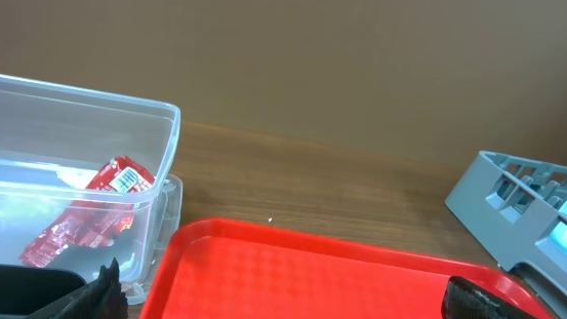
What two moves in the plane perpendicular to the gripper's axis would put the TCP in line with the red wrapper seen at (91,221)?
13.1 cm left and 5.5 cm down
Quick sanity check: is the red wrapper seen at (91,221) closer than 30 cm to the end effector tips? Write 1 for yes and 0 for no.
1
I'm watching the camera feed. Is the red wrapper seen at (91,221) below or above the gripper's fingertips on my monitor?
above
